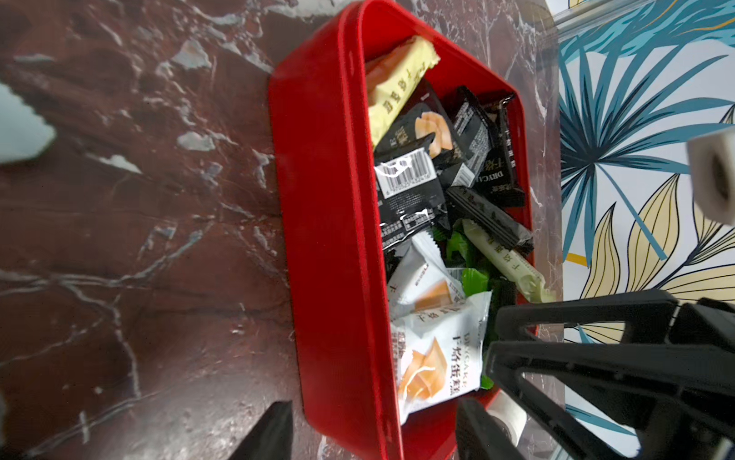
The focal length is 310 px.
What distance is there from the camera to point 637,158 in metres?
0.542

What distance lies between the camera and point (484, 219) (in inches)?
8.05

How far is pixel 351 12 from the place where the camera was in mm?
110

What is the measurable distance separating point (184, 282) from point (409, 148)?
0.107 m

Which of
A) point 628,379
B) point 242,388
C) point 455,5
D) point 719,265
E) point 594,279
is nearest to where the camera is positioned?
point 628,379

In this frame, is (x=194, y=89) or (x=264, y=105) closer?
(x=194, y=89)

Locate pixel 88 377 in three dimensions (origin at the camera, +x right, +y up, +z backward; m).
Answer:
(-0.088, -0.044, -0.097)

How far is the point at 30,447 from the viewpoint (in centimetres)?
8.7

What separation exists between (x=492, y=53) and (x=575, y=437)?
35.6cm

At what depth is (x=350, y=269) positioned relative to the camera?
116 mm

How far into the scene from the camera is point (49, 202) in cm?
9.3

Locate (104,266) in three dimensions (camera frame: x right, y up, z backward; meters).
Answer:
(-0.086, -0.011, -0.101)

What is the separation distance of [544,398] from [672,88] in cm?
65.9

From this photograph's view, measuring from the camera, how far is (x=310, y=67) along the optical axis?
121 mm

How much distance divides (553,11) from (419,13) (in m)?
0.554

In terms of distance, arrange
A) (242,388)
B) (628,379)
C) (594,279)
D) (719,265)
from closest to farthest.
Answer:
(628,379), (242,388), (719,265), (594,279)

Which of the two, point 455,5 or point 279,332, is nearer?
point 279,332

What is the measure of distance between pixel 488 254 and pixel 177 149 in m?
0.189

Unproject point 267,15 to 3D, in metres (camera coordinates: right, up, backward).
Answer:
(-0.047, 0.095, -0.149)

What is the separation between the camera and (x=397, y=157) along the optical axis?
142mm

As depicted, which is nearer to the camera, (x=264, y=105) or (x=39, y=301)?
(x=39, y=301)

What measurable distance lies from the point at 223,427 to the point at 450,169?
0.182 m

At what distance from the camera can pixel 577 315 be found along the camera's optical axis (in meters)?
0.155
